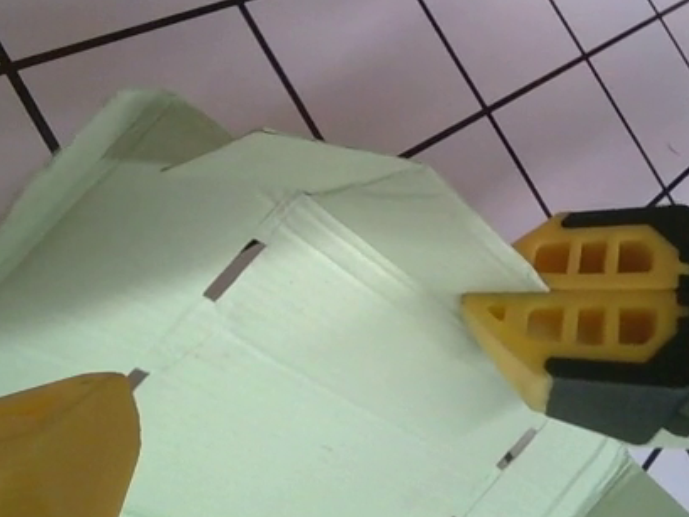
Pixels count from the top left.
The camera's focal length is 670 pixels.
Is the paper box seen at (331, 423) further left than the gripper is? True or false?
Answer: True
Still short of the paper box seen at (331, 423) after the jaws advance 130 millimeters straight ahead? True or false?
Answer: False
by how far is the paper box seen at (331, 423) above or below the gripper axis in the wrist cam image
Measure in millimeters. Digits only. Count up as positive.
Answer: -97
